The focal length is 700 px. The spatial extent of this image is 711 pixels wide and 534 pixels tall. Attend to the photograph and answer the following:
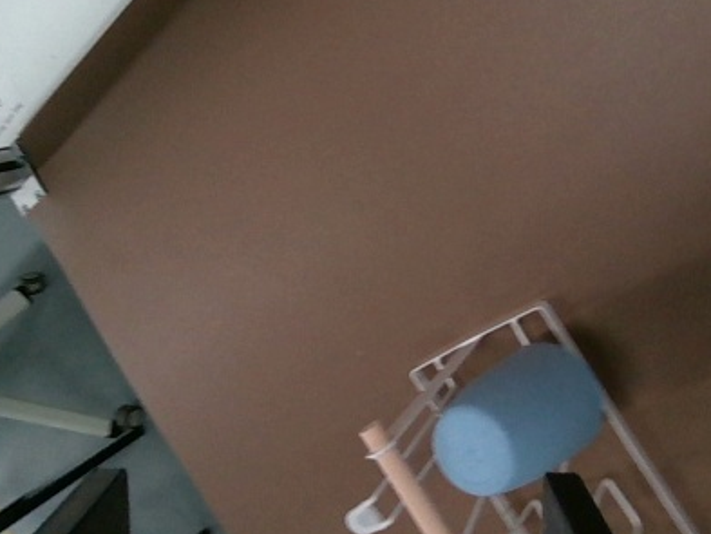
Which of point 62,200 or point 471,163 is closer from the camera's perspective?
point 471,163

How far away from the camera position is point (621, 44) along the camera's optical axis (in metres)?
0.43

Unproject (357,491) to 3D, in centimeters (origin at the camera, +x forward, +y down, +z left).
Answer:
(65.5, 20.4, -0.2)

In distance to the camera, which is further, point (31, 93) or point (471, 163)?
point (31, 93)

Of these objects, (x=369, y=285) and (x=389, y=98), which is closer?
(x=389, y=98)

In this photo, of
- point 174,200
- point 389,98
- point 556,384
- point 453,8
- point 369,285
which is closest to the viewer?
point 556,384

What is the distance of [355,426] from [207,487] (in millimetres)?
217

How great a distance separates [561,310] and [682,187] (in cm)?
12.2

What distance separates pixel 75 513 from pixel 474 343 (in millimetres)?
431

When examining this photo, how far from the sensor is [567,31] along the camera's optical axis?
0.44m

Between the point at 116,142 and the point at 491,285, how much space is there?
0.38 metres

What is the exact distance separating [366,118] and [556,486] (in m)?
0.42

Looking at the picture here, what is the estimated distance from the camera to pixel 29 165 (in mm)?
735

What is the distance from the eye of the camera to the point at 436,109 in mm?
500

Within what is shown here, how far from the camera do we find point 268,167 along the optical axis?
0.59 m

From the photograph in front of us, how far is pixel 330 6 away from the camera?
514mm

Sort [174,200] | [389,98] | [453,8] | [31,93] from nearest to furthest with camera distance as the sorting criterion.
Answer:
[453,8] < [389,98] < [174,200] < [31,93]

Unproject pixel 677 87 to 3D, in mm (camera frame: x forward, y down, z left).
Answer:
(420, -111, -200)

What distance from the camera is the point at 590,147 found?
1.499 ft

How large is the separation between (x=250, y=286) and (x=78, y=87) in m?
0.26

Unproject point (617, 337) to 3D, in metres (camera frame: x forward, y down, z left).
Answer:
(0.491, 0.049, -0.185)

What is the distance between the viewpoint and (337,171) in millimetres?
557

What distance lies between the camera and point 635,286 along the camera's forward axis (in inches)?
18.62
